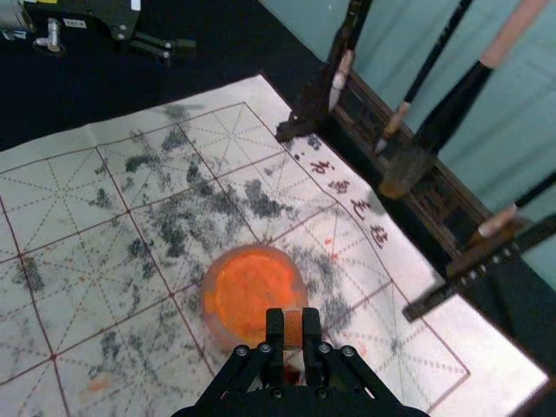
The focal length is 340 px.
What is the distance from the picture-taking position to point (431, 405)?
273 mm

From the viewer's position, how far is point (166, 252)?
31.8 cm

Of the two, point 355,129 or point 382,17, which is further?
point 382,17

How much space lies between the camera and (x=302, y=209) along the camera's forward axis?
0.366 meters

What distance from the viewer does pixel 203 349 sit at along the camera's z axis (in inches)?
10.86

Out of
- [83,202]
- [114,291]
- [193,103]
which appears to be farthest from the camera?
[193,103]

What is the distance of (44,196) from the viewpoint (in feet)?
1.084

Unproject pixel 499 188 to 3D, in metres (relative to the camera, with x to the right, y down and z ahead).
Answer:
(0.237, -0.022, 0.360)

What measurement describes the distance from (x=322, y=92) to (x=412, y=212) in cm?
16.7

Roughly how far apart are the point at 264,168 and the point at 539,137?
27.1 centimetres

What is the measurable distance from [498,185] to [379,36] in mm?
228

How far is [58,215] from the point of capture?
324mm

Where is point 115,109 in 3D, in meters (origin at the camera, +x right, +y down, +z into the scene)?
(-0.195, -0.120, 0.411)

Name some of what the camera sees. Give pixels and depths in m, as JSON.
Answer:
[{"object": "dish", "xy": [209, 301], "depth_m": 0.284}, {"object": "block", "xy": [293, 328], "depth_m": 0.159}]

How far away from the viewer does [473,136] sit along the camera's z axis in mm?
369

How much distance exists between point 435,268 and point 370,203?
0.095 meters

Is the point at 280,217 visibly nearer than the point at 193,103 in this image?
Yes

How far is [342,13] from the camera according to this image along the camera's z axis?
0.460 metres
